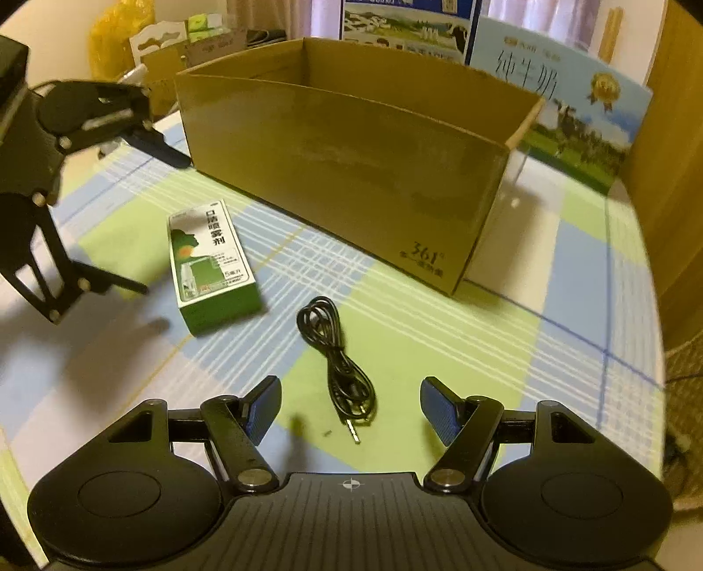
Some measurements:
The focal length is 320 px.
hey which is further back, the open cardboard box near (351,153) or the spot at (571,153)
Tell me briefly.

The spot at (571,153) is more distant.

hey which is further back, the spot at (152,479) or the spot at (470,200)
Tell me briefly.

The spot at (470,200) is more distant.

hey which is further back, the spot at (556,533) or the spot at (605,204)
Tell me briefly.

The spot at (605,204) is more distant.

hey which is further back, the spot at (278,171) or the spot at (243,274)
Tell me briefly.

The spot at (278,171) is more distant.

